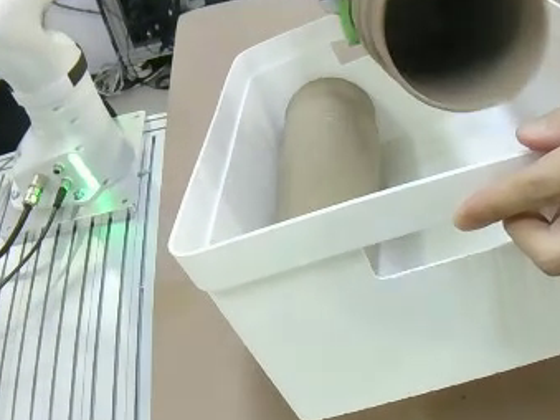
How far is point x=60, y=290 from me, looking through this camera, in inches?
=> 31.8
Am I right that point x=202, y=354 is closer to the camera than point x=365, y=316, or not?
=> no
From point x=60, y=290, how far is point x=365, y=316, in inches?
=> 24.7
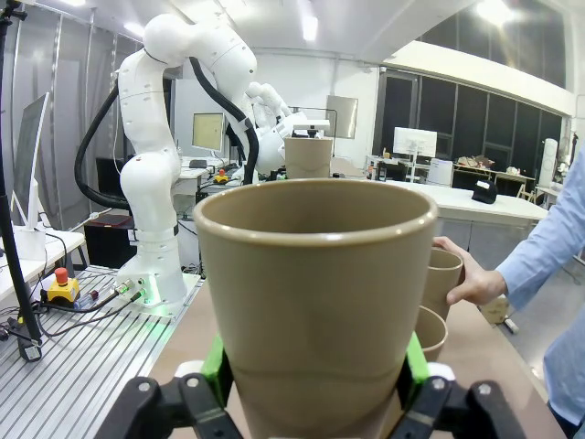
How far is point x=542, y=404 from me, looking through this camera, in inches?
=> 13.4
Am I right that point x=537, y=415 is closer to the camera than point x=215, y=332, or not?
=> yes
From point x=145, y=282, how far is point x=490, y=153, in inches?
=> 282.5
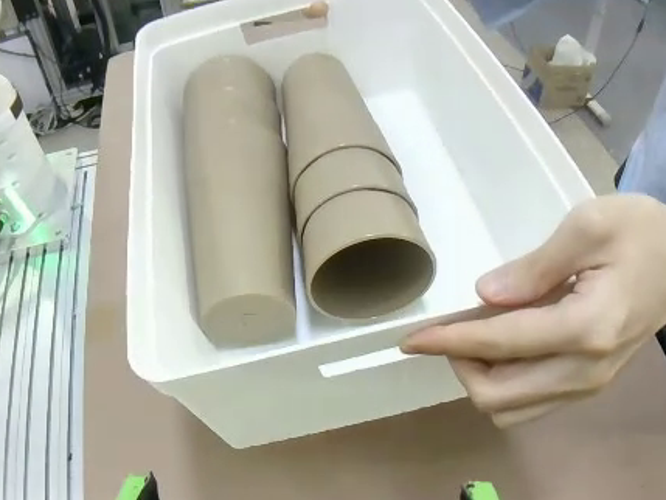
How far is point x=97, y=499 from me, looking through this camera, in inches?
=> 16.6
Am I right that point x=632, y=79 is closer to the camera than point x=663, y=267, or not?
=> no
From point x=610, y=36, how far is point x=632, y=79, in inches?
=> 20.9
